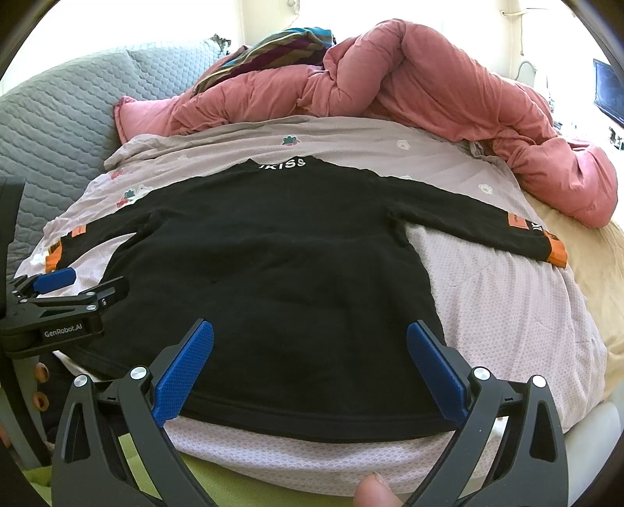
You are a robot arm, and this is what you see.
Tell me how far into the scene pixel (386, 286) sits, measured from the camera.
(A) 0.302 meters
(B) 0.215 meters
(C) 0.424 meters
B
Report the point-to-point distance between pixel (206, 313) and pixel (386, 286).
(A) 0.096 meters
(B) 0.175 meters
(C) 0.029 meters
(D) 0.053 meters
B
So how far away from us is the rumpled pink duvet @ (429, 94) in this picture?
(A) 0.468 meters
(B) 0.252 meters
A
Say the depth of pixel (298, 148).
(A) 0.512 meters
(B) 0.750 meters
A
